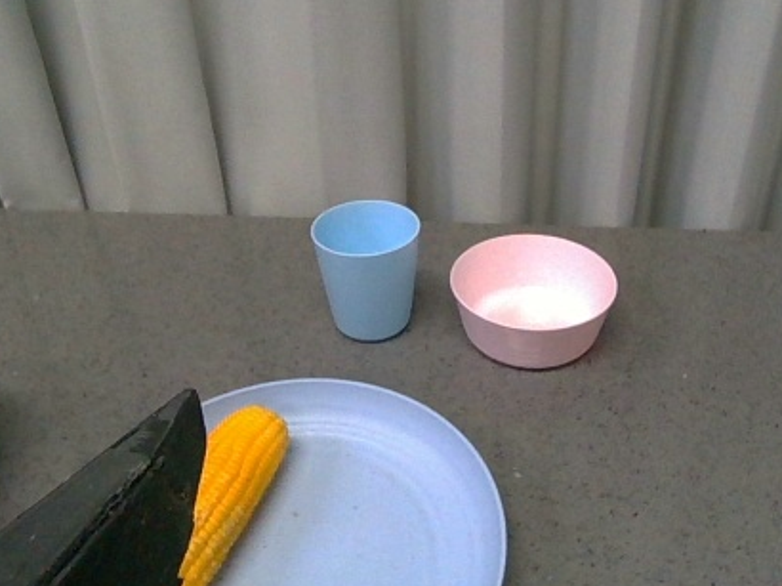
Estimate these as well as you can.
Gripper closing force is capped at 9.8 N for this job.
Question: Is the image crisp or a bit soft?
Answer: a bit soft

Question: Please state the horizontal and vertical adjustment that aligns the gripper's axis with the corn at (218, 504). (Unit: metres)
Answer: left 0.119, down 0.236

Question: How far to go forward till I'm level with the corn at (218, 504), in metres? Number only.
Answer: 0.185

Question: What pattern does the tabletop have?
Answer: fine speckles

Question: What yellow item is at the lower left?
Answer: an ear of corn

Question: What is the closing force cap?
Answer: 9.8 N

